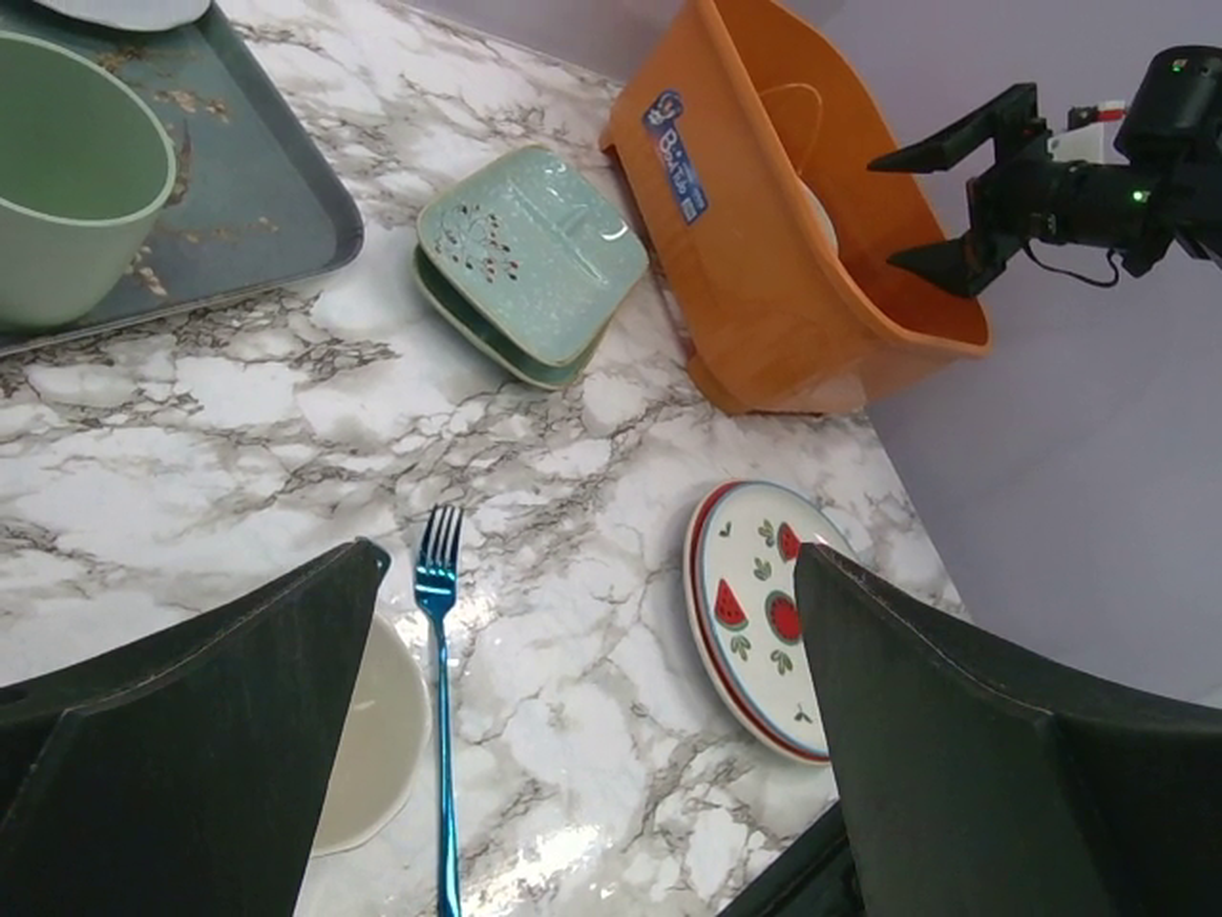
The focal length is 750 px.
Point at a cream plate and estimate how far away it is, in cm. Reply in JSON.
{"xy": [384, 740], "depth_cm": 25.7}
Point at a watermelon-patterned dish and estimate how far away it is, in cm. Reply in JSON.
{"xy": [749, 530], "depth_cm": 57.1}
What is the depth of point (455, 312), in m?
0.465
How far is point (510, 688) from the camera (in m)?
0.410
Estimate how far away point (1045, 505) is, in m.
0.751
